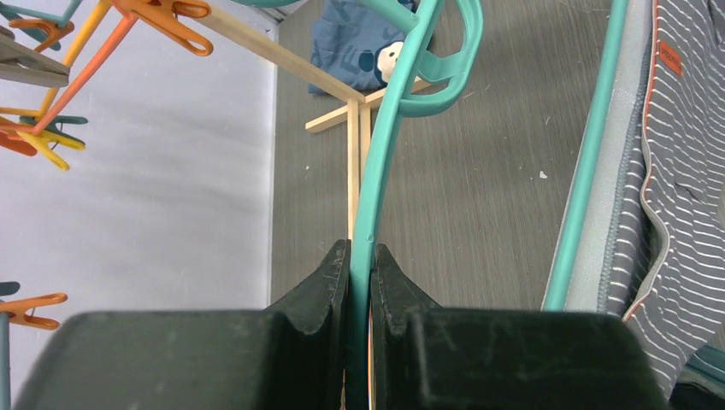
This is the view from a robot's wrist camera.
> Which of the point at [663, 36] or the point at [202, 114] is the shorter distance from the camera?
point at [663, 36]
> I'd like to know which is nearer the camera: the point at [584, 117] or the point at [215, 154].
point at [584, 117]
> How far does the camera sit from the point at [525, 284] (cm)?
41.0
> Depth to the point at [284, 231], please. Report lengths in cm.
72.0
> How far is the point at [215, 154] located from the point at [202, 114] (cm)?
8.1
> I want to know how far the point at [279, 379] is from the camera. Report lengths in cm.
3.6
